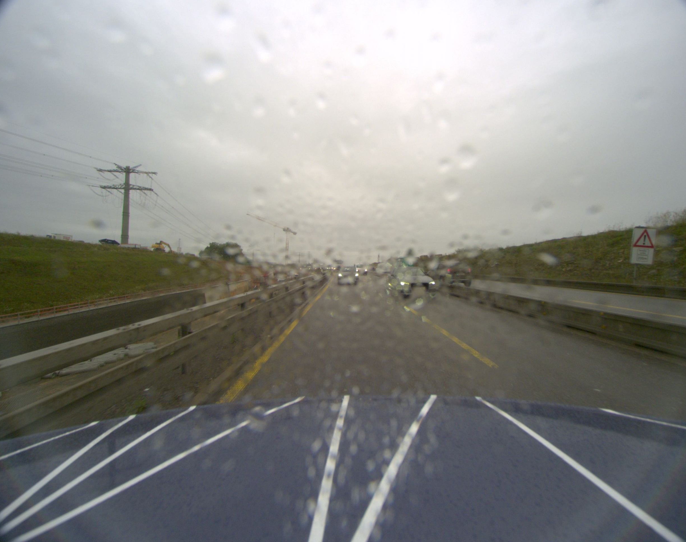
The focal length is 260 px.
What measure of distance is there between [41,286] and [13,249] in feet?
35.9

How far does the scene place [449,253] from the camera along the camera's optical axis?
5611 cm

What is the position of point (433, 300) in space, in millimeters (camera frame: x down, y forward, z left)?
(1308, 11478, -4106)

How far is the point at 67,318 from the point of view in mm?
37424

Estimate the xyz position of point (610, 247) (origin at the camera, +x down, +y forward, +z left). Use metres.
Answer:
(-2.05, 22.08, -23.60)

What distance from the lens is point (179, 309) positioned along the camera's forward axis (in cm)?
6144

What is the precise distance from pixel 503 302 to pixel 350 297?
23.0ft

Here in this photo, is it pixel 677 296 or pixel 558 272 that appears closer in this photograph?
pixel 677 296

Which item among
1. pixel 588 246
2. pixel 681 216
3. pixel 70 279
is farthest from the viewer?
pixel 70 279

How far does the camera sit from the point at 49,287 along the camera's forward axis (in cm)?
4112

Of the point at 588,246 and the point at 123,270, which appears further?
the point at 123,270

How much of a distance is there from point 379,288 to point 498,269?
2356cm

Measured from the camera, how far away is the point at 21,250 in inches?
1755

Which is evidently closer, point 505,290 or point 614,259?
point 505,290

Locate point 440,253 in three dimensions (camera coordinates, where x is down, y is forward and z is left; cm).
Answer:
(-430, 6409, -2476)

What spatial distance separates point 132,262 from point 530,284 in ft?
258

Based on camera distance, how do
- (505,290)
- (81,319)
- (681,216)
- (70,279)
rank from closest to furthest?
(505,290)
(681,216)
(81,319)
(70,279)

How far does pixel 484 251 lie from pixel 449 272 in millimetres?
32364

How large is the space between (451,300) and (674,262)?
1710 cm

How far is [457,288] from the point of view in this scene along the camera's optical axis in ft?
38.4

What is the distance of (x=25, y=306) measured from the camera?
3561 centimetres

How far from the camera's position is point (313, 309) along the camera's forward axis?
32.1 feet

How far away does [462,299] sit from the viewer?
1119cm
